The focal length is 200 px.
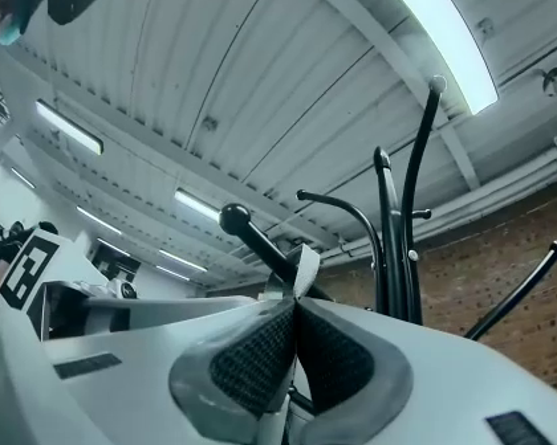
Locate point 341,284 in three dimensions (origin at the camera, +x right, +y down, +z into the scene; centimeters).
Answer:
(86.6, 87.6, 267.7)

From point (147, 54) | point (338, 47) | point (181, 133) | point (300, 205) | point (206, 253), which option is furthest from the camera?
point (206, 253)

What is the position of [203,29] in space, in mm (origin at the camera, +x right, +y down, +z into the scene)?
(-552, -1300, 976)

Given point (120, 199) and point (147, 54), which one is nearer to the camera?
point (147, 54)

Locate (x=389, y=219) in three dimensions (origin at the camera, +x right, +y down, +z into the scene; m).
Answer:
(0.148, -0.002, 0.245)

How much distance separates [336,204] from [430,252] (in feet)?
6.94

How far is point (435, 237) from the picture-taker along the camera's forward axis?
5.840ft

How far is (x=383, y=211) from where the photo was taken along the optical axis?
260 millimetres

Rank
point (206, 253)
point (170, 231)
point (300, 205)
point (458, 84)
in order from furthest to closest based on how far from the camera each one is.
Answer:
point (206, 253)
point (170, 231)
point (300, 205)
point (458, 84)

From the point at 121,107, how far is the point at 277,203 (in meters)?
2.16

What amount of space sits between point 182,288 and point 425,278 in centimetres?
614.2

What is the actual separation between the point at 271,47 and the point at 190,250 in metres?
4.72

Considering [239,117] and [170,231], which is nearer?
[239,117]

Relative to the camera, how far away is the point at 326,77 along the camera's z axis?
44.68 inches

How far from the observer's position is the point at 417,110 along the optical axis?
3.725 ft

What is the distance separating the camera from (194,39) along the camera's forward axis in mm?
1038

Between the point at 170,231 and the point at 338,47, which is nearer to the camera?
the point at 338,47

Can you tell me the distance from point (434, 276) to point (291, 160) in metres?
1.86

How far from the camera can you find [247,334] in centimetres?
8.2

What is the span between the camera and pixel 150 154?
2132 millimetres

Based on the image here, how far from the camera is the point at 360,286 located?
2.39 meters

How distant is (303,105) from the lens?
1363 millimetres

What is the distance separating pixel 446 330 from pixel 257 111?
254.7 cm
